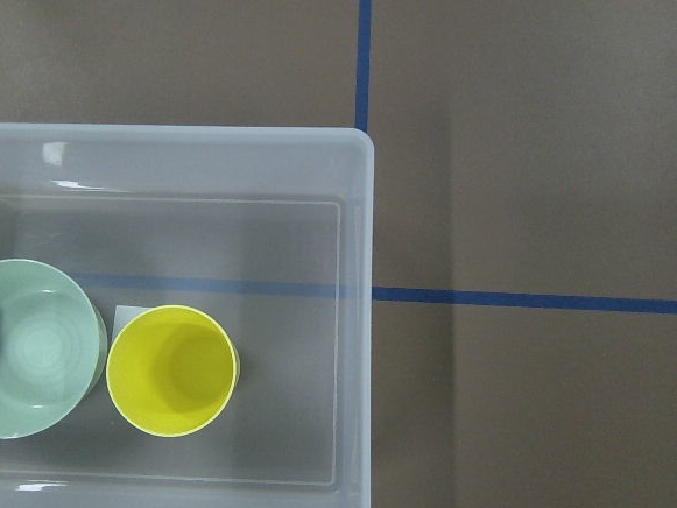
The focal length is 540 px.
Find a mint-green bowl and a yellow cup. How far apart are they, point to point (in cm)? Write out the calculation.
Mint-green bowl: pixel (19, 347), depth ≈ 40.6 cm
Yellow cup: pixel (171, 371), depth ≈ 39.7 cm
Offset across the image ≈ 11.8 cm
Depth offset = 40.6 − 39.7 = 0.9 cm
Straight-line distance = √(offset across the image² + depth offset²) = √(11.8² + 0.9²) = 11.8 cm
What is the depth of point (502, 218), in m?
0.411
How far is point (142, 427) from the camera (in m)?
0.319
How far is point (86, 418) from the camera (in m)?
0.401
